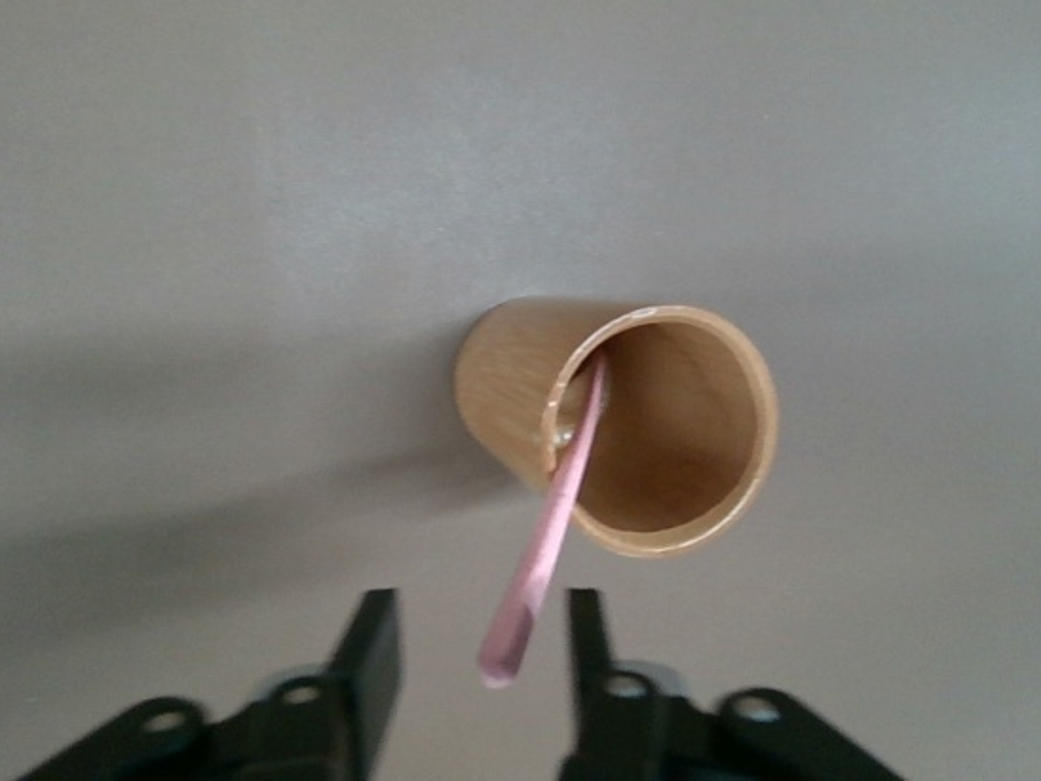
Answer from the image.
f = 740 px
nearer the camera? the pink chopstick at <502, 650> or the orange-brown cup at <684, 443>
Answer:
the pink chopstick
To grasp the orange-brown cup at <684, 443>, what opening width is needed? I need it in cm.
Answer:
7.3 cm
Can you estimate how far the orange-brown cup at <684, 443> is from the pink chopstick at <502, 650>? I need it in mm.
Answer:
141 mm
